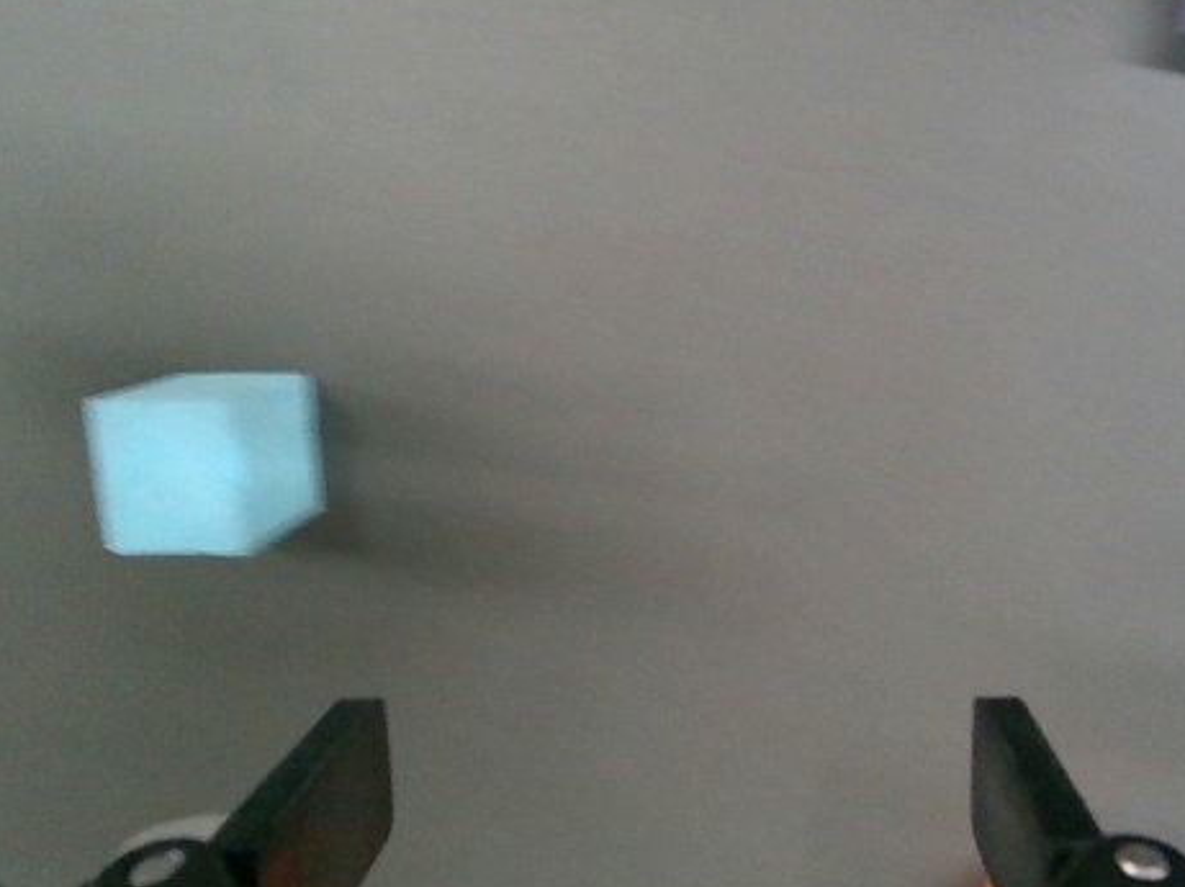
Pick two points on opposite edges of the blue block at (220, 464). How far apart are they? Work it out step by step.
Physical size ≈ 9.2 cm
Opposite edges: (90, 469), (321, 461)
Size in pixels = sqrt((321 - 90)^2 + (469 - 461)^2) = 231 px
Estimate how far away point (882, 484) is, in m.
0.420
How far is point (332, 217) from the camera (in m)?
0.416
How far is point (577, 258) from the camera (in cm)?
41.2
